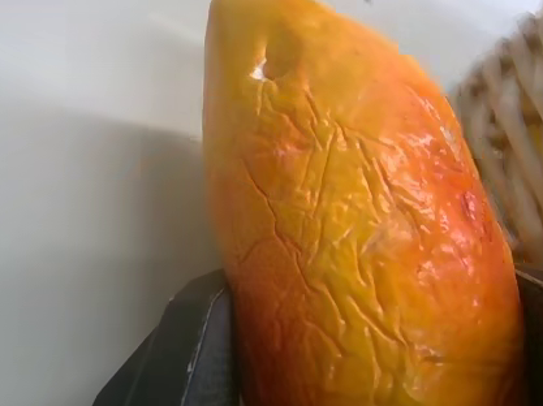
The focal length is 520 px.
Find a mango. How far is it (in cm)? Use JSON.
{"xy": [362, 281], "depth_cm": 6.8}
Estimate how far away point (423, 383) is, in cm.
6.6
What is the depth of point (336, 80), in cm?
8.0
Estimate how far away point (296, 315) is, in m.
0.069
